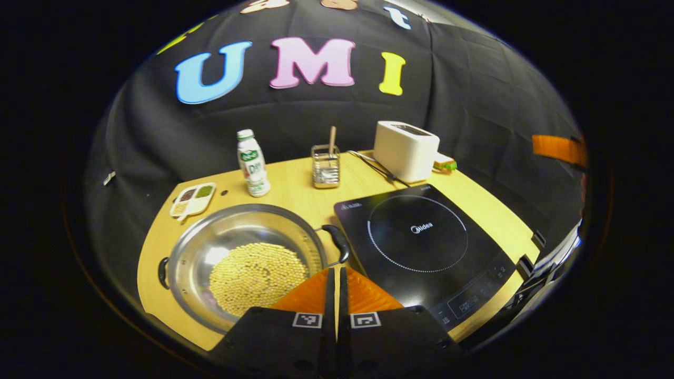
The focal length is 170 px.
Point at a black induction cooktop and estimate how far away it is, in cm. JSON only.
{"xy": [429, 256], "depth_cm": 22.0}
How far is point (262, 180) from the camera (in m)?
0.424
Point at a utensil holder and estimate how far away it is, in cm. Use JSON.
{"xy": [324, 159], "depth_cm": 46.9}
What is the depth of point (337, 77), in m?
0.560
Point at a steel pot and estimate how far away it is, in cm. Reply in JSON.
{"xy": [244, 224], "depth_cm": 29.0}
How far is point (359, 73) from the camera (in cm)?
57.1
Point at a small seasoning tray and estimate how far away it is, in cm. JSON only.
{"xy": [192, 200], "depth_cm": 38.2}
